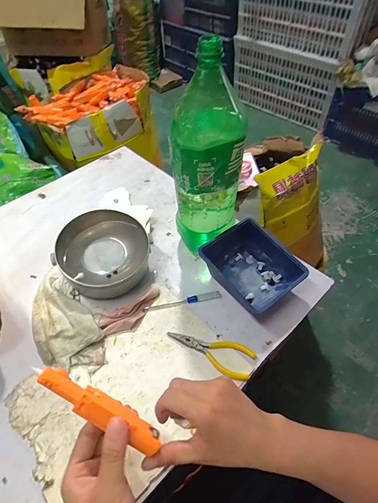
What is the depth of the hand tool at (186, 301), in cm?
50.4
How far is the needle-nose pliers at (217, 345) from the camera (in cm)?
44.9
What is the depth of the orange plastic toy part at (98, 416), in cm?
27.0
